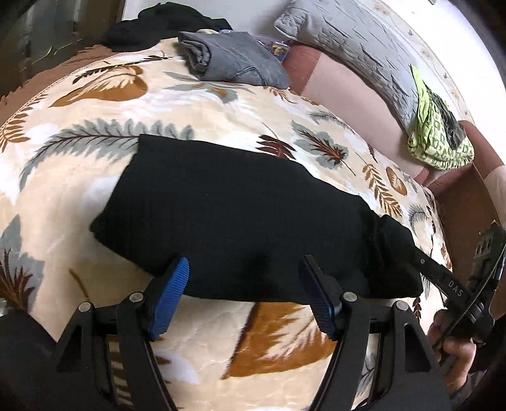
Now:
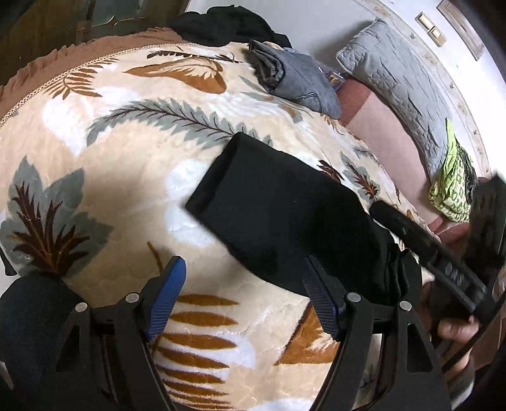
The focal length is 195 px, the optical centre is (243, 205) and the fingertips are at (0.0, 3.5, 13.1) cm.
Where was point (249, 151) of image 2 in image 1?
[151, 152]
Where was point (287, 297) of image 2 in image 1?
[221, 305]
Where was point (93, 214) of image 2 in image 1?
[31, 253]
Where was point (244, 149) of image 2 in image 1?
[145, 151]
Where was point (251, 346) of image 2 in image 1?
[187, 362]
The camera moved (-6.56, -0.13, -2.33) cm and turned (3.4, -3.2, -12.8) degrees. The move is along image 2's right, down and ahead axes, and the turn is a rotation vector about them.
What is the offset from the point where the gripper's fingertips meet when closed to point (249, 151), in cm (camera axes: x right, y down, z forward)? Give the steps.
In image 1: (151, 152)
Lens distortion: too large to triangulate
Estimated depth ≈ 17.3 cm
Right of the camera = (x − centre x) × depth / focal length = (249 − 243) × 17.3 / 195 = 0.5 cm
Down from the camera = (y − centre y) × depth / focal length = (151 − 205) × 17.3 / 195 = -4.8 cm
Offset = (right, down, depth) − fingertips = (0.5, -4.8, 17.3) − (0.0, 3.5, 13.1) = (0.5, -8.3, 4.2) cm
Between the fingers? no
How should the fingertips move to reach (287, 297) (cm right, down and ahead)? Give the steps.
In image 1: (221, 305)
Lens distortion: too large to triangulate
Estimated depth ≈ 15.4 cm
Right of the camera ≈ 3.9 cm
Down from the camera ≈ 8.0 cm
Offset = (right, down, depth) − fingertips = (3.9, 8.0, 15.4) − (0.0, 3.5, 13.1) = (3.9, 4.5, 2.3) cm
Between the fingers? no
